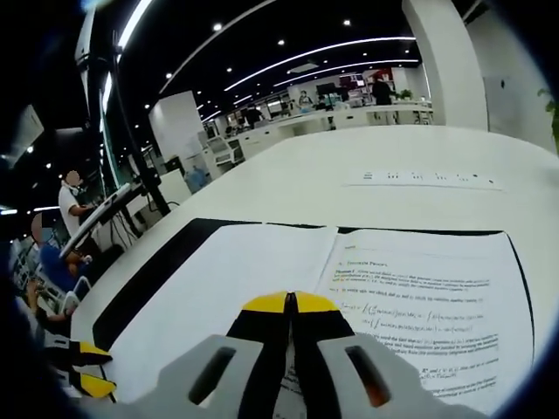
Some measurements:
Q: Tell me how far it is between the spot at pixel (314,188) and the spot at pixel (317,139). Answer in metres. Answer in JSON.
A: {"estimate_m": 0.472}
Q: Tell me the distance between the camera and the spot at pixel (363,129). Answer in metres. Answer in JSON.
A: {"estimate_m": 0.664}
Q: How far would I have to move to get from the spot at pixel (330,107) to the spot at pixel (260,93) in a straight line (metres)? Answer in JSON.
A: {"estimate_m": 2.317}
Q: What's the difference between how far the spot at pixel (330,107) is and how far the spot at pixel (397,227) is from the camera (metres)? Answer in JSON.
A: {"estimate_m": 4.598}
